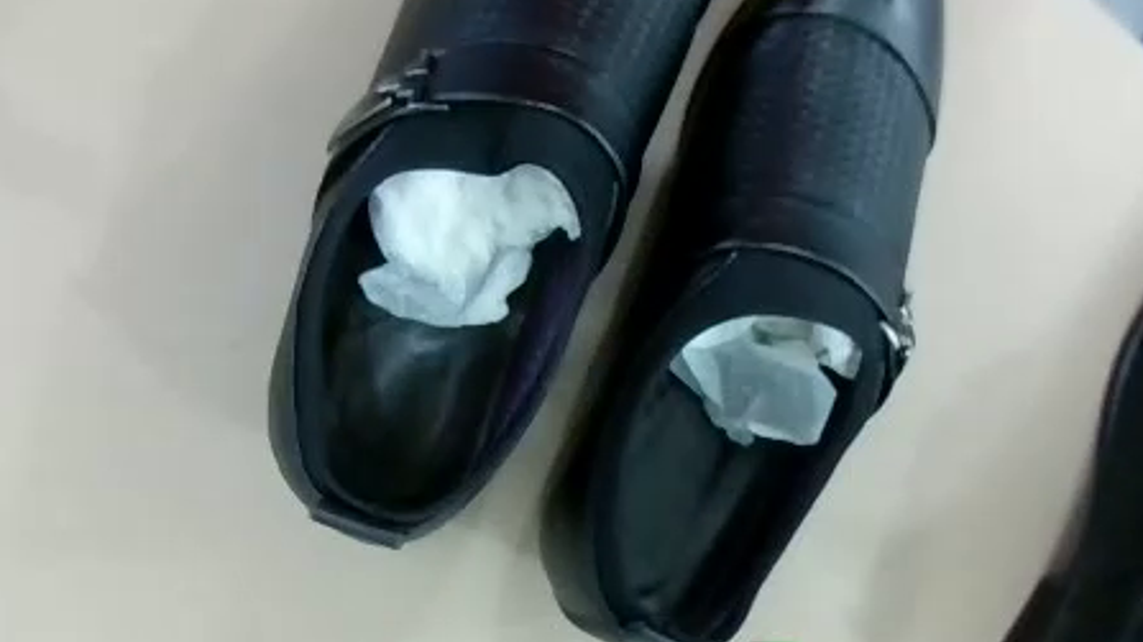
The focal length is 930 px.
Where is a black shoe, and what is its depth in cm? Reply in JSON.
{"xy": [788, 208], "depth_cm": 24.6}
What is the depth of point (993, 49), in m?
0.323
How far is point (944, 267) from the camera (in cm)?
34.0
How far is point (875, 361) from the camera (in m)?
0.251
